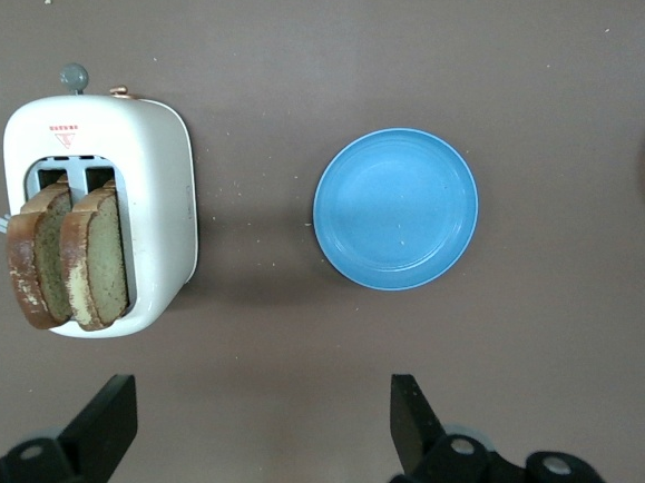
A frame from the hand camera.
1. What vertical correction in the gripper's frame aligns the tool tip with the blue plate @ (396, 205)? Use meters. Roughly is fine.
up by 0.05 m
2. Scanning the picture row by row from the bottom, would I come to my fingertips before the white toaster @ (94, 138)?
yes
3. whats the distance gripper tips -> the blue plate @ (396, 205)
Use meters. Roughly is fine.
0.40 m
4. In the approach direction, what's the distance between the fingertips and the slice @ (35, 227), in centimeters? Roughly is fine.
16 cm
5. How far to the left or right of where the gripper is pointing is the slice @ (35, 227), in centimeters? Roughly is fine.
left by 18 cm
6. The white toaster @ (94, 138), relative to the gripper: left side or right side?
left
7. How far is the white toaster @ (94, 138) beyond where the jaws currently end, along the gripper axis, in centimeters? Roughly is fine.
21 cm
